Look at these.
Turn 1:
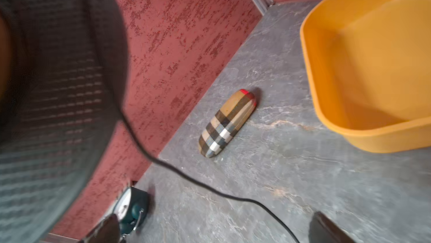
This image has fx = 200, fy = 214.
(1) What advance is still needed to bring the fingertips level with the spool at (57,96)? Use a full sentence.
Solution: The forward offset of the spool at (57,96) from the gripper's fingertips along the tool axis is 2.9 centimetres.
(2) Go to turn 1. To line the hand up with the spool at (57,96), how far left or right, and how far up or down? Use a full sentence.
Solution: Getting the TCP in line with the spool at (57,96) takes 7.5 centimetres left and 5.2 centimetres up.
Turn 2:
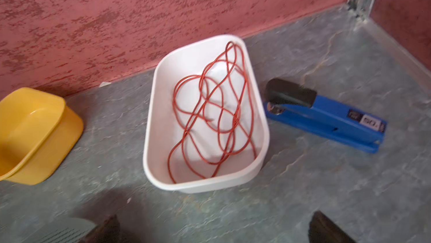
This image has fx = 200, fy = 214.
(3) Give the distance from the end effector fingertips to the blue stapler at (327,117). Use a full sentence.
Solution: Distance from the claw tips to the blue stapler at (327,117) is estimated at 21.1 centimetres.
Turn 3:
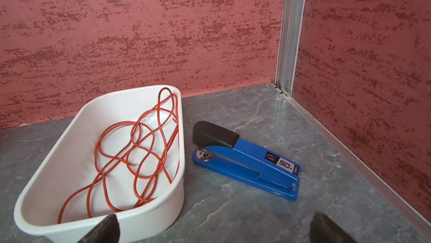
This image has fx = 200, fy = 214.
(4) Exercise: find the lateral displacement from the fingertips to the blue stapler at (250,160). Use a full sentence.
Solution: The lateral move that lines the hand up with the blue stapler at (250,160) is 4.9 centimetres right.
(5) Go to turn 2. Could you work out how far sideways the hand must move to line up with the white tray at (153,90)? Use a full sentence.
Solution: The arm's lateral step to align the jaws with the white tray at (153,90) is 9.1 centimetres left.
